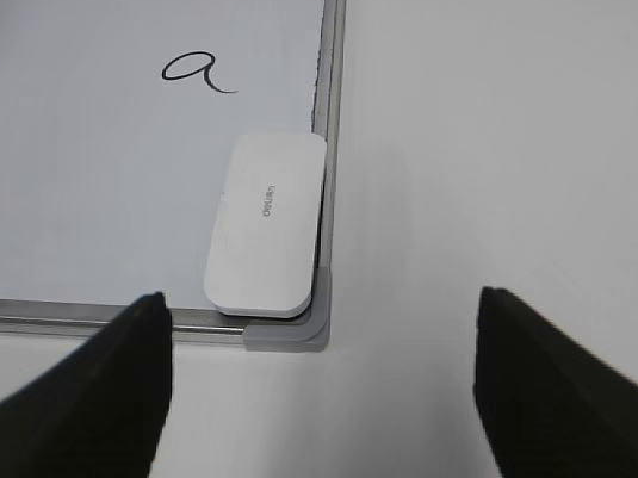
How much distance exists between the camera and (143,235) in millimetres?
384

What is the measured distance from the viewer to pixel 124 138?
42.9 cm

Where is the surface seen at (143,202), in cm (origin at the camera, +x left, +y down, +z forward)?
(11.9, -2.5, 39.8)

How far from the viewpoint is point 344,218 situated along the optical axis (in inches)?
15.48

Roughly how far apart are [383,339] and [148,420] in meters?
0.25

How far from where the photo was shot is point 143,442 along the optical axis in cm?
10.6

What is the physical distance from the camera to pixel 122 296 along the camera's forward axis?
36.1 cm

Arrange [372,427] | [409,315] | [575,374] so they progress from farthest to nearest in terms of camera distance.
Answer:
[409,315] > [372,427] > [575,374]

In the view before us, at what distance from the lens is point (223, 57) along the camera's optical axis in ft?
1.55

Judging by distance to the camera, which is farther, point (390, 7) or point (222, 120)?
point (390, 7)

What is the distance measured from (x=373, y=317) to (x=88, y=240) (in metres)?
0.19

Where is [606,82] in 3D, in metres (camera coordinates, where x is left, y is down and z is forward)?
(-0.223, -0.122, 0.450)

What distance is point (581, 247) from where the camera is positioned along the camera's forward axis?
14.74 inches

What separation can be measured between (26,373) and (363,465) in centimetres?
19.6

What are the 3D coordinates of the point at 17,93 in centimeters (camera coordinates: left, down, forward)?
(23.5, -11.4, 45.8)

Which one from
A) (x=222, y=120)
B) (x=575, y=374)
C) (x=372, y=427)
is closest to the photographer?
(x=575, y=374)

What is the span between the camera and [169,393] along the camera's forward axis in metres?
0.12

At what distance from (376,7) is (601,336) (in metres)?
0.33

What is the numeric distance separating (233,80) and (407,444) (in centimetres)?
29.6

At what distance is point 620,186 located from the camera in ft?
1.30

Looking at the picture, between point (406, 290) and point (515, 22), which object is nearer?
point (406, 290)

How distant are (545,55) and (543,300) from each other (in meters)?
0.22

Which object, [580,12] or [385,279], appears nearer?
[385,279]
